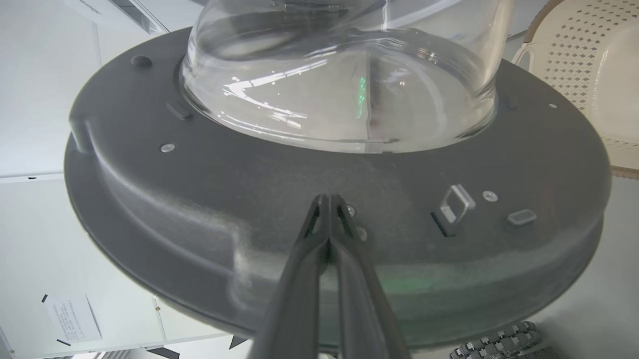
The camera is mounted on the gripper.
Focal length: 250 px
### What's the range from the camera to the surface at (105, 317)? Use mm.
625 millimetres, roughly.

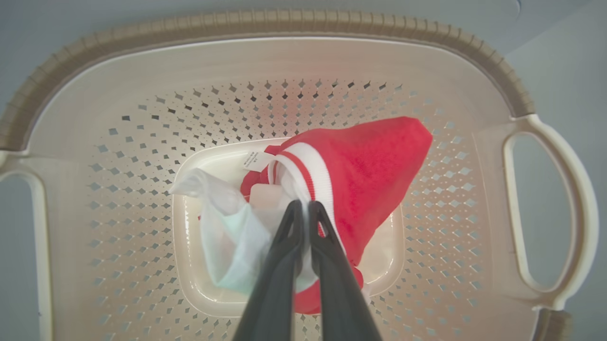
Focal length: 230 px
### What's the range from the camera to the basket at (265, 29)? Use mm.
109 millimetres, roughly.

